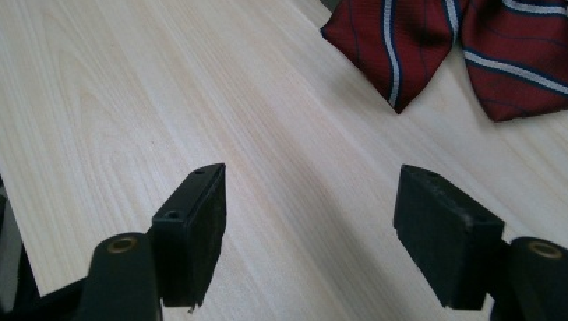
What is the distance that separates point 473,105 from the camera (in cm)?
15.9

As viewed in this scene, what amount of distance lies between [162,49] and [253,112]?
0.262 feet

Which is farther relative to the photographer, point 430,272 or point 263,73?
point 263,73

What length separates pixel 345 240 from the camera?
15.0 centimetres

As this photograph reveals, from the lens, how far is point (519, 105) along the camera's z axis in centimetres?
14.7

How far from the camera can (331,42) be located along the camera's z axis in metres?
0.14

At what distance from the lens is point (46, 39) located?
0.709 ft

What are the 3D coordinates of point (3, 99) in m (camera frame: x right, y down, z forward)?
(-0.194, -0.042, 0.207)

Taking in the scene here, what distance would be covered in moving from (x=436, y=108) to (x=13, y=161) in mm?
259

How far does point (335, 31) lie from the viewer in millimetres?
144

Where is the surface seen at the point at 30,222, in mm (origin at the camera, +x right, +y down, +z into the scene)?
(-152, 37, 179)

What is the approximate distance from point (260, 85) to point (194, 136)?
1.91 inches

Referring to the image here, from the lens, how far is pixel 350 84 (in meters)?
0.17

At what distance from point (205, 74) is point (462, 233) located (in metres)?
0.16

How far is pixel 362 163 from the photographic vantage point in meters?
0.16

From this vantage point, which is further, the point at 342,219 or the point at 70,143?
the point at 70,143

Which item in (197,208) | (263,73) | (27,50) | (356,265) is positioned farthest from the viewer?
(27,50)

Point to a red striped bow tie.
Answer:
(468, 46)
